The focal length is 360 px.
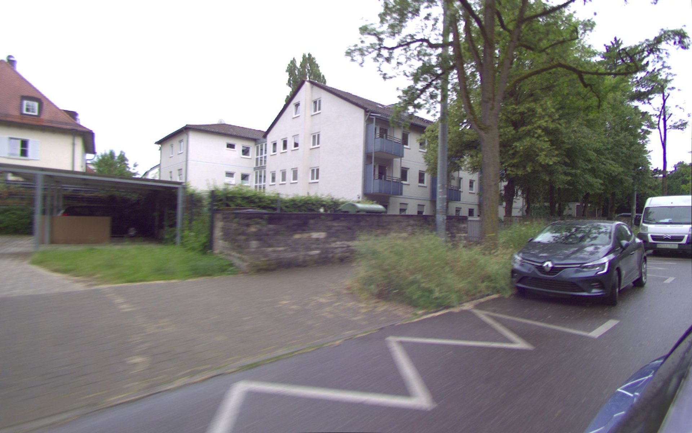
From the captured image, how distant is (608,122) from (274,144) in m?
29.3

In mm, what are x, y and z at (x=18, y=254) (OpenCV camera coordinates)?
(-9208, 1150, 10209)

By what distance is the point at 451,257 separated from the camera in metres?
7.49

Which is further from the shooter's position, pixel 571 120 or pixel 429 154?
pixel 429 154

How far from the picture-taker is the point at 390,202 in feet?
89.6

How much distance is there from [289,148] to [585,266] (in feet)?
91.3

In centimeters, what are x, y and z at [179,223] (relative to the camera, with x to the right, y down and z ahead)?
(-593, 39, 1309)

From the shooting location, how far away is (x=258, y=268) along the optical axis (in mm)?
8396

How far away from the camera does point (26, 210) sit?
17.1 meters

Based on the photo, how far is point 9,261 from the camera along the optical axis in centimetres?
888

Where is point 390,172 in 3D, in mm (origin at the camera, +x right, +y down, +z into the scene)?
(3762, -2955, 27351)

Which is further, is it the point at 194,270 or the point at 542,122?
the point at 542,122

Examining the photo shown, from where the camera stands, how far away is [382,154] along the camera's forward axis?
25914 millimetres

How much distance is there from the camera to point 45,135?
28628 mm

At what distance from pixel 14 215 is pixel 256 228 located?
15527 mm

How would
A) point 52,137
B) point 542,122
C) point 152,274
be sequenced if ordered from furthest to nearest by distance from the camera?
point 52,137, point 542,122, point 152,274

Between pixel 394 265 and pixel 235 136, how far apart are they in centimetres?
3249

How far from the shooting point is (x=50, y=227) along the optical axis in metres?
13.3

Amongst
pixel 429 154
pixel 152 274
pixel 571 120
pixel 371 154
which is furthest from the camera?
pixel 371 154

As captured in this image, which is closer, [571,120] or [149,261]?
[149,261]

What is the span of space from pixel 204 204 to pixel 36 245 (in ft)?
16.8

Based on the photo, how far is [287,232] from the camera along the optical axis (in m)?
8.88

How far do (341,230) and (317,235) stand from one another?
0.89 meters
